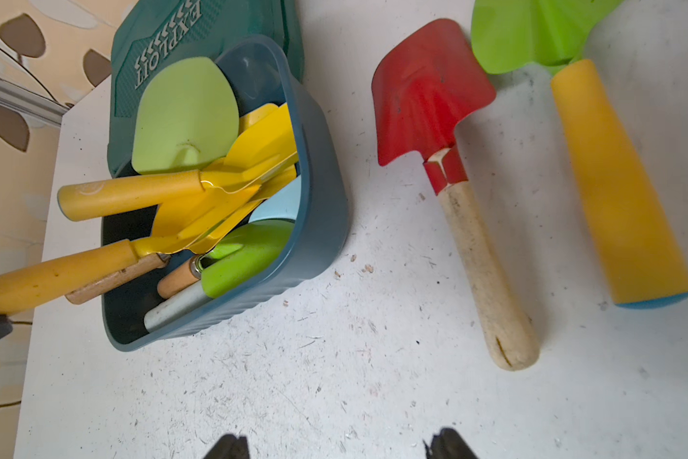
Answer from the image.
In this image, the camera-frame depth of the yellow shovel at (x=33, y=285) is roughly 20.0 centimeters.
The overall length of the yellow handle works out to 10.0 centimeters.
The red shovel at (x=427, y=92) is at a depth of 18.5 centimeters.
